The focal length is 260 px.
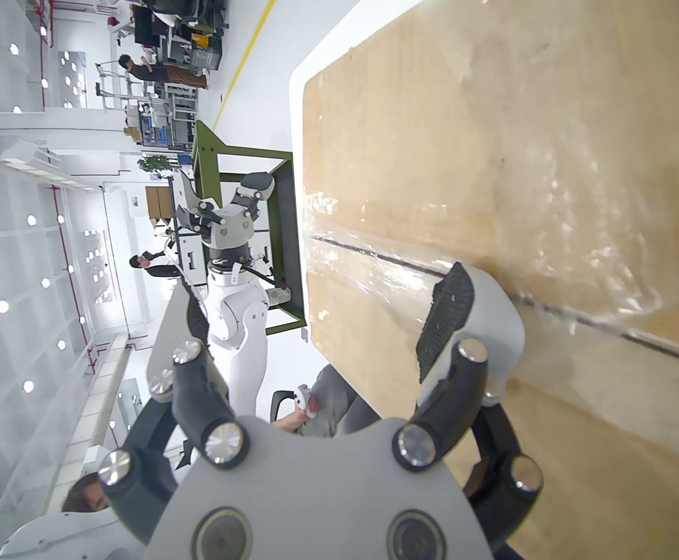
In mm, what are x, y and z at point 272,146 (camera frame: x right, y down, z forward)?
(-521, -1058, 2176)

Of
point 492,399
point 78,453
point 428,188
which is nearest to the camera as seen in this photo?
point 492,399

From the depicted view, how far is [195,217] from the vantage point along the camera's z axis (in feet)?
1.04

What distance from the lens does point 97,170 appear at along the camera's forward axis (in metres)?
4.98

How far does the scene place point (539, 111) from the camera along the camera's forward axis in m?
0.07

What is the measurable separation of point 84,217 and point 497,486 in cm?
752.2

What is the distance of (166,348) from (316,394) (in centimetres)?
82.9

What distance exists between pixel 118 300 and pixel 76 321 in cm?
94.7

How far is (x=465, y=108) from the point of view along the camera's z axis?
92 millimetres

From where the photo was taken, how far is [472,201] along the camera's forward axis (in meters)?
0.10

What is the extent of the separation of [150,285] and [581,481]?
22.756ft

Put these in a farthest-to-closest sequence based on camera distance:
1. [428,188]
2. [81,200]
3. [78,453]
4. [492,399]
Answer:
[81,200] → [78,453] → [428,188] → [492,399]

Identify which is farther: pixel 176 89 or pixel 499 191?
pixel 176 89

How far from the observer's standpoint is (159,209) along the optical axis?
1496 mm

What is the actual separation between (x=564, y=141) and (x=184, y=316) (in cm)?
14.2

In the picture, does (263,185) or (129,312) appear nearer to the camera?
(263,185)

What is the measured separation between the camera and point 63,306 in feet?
16.70

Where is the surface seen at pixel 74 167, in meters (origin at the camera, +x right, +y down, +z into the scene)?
(-5.325, -2.071, 4.833)

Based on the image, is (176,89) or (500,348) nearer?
(500,348)

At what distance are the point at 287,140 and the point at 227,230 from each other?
5.970 ft

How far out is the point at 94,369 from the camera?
534.4 centimetres

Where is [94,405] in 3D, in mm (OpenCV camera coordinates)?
(-4858, 2842, 4757)

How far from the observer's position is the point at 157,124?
14.363ft
